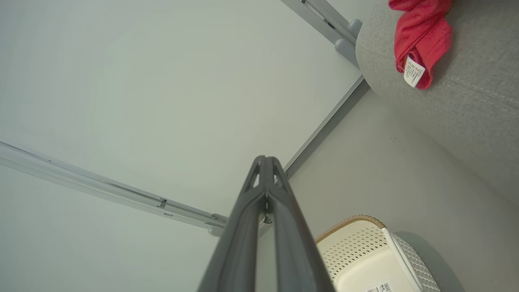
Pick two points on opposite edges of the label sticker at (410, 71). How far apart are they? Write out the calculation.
Real size ≈ 2.3 cm
Opposite edges: (405, 80), (416, 62)
Size in the image = sqrt((416 - 405)^2 + (80 - 62)^2) = 21 px
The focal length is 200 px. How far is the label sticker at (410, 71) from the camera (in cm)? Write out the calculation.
Depth = focal length * real size / size in the image = 200 * 2.3 / 21 = 21.9 cm
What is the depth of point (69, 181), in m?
0.74
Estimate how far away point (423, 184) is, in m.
0.47
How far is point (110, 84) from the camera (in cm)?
68.1
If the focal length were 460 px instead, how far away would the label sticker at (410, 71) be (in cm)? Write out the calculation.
Depth = focal length * real size / size in the image = 460 * 2.3 / 21 = 50.4 cm
